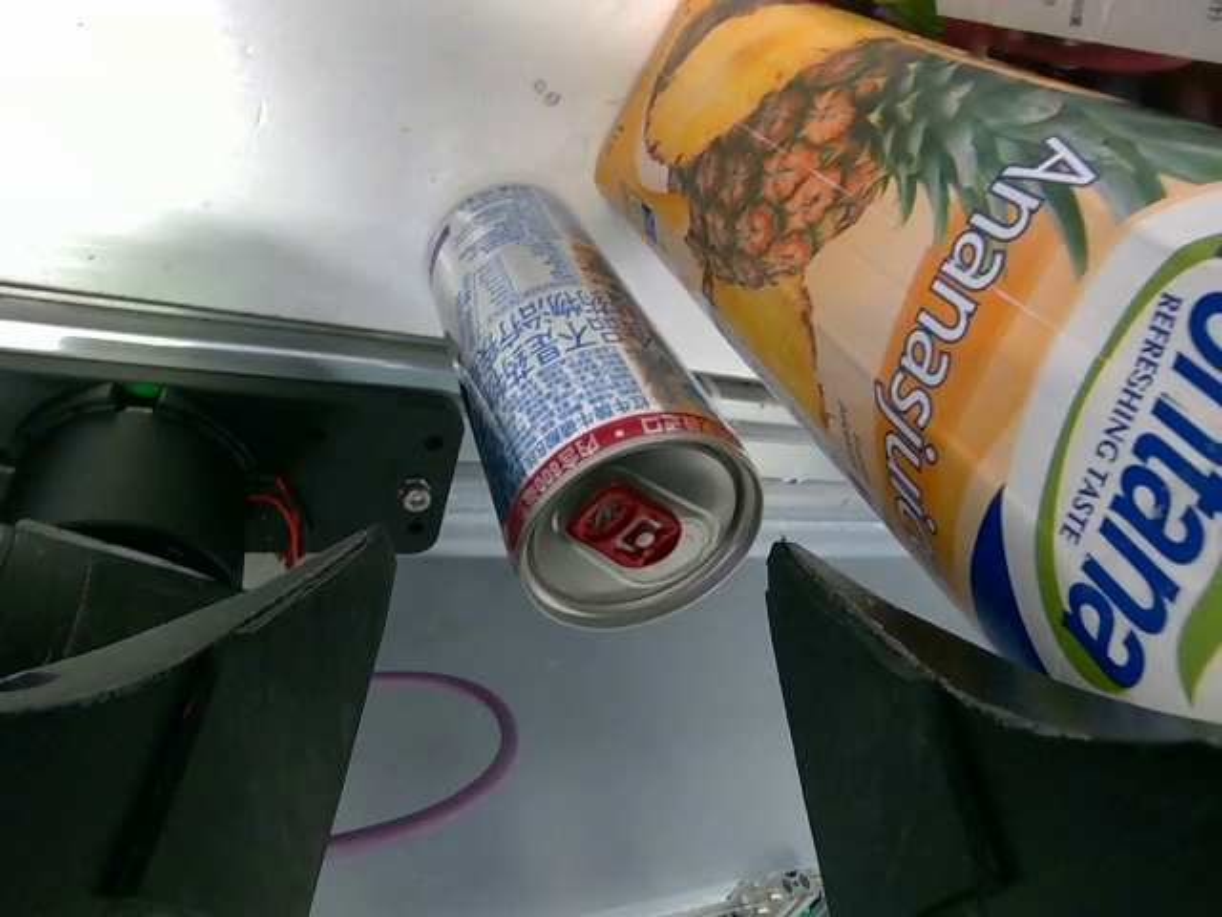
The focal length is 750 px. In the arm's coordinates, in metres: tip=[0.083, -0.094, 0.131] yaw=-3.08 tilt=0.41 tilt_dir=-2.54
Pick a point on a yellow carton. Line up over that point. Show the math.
Yellow carton: at (957, 253)
Going straight down, the gripper lands at: (578, 552)
Error right in the picture: about 0.053 m
Error up in the picture: about 0.063 m
Picture right, in the arm's axes = (cos(yaw), sin(yaw)) = (cos(-3.08), sin(-3.08)) = (-0.998, -0.062)
Picture up, in the arm's axes = (-sin(yaw), cos(yaw)) = (0.062, -0.998)
Move = error right * picture right + error up * picture up = 0.053 * (-0.998, -0.062) + 0.063 * (0.062, -0.998) = (-0.049, -0.066) m
Goal = tip + move = (0.083, -0.094) + (-0.049, -0.066) = (0.034, -0.160) m
Distance to move = sqrt((-0.049)^2 + (-0.066)^2) = 0.082 m
Already lined up (within 0.02 m)? 0.082 >= 0.02, so no
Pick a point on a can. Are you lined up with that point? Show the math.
Can: at (625, 488)
Going straight down, the gripper lands at: (578, 552)
Error right in the picture: about 0.010 m
Error up in the picture: about 0.012 m
Picture right, in the arm's axes = (cos(yaw), sin(yaw)) = (cos(-3.08), sin(-3.08)) = (-0.998, -0.062)
Picture up, in the arm's axes = (-sin(yaw), cos(yaw)) = (0.062, -0.998)
Move = error right * picture right + error up * picture up = 0.010 * (-0.998, -0.062) + 0.012 * (0.062, -0.998) = (-0.009, -0.013) m
Goal = tip + move = (0.083, -0.094) + (-0.009, -0.013) = (0.074, -0.107) m
Distance to move = sqrt((-0.009)^2 + (-0.013)^2) = 0.016 m
Lined up (within 0.02 m)? 0.016 < 0.02, so yes
